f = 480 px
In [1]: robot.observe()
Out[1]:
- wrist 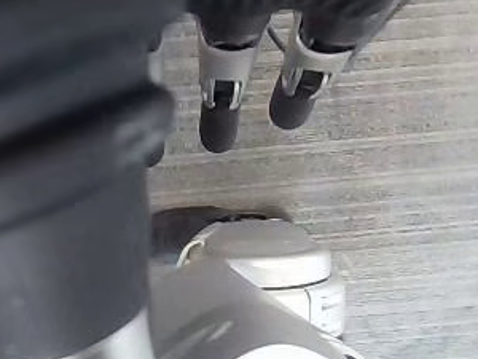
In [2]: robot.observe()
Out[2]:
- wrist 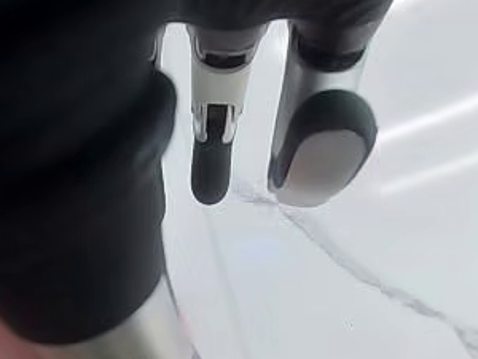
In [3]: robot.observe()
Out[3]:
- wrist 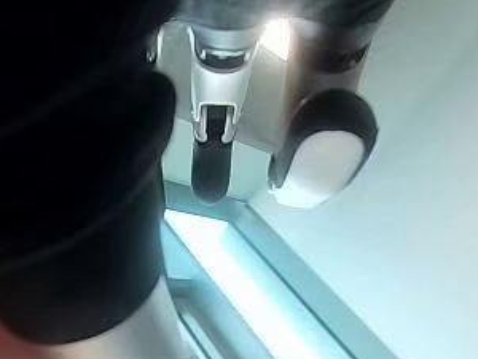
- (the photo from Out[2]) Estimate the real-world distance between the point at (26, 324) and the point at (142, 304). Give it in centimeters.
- 2 cm
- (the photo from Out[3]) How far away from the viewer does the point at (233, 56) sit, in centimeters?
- 16 cm
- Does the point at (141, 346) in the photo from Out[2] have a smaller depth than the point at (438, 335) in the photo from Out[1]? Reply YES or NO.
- YES
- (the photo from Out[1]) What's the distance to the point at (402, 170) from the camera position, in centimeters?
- 62 cm
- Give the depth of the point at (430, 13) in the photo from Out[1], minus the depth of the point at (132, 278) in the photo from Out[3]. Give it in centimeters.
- 56 cm
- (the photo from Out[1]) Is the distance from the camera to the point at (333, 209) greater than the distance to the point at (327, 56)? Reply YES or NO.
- YES
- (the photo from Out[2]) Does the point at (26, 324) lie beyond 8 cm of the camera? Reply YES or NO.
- NO
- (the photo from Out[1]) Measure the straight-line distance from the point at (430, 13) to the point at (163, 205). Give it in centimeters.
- 37 cm
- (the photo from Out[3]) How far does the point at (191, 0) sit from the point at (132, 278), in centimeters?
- 4 cm
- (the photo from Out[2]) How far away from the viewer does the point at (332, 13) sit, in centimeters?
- 8 cm
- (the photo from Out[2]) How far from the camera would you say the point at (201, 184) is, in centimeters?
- 17 cm
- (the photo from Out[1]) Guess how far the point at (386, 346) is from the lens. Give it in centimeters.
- 63 cm
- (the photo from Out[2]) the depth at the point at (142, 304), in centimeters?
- 7 cm
